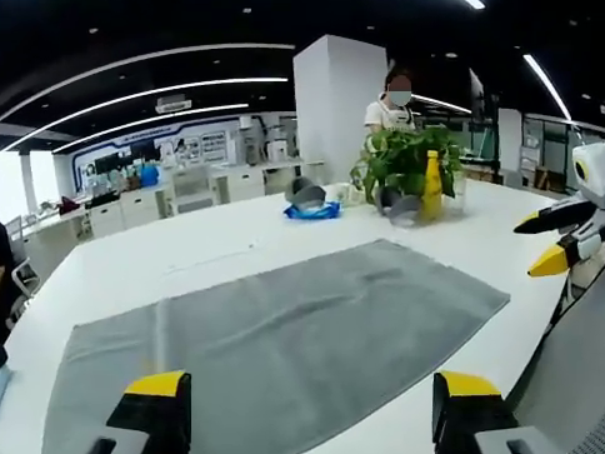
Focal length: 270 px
Q1. Where along the depth axis is the white table @ [181, 258], counting from the camera (cm)?
A1. 61.1

Q2. At what distance from the camera does the potted plant @ [400, 158] appear (cm)?
A2. 74.6

Q3. Please estimate how far the grey towel @ [281, 339] lies from the spot at [173, 314]. (Unit: cm)
A3. 19.9

Q4. How far away from the viewer does the grey towel @ [281, 339] sit (cm)?
A4. 31.2

Q5. What depth does the camera see the yellow bottle @ [433, 185] at (cm)?
A5. 70.2

Q6. Looking at this photo, would you say the spot at [194, 208] is nearer to the camera than the spot at [191, 80]?
A6. yep

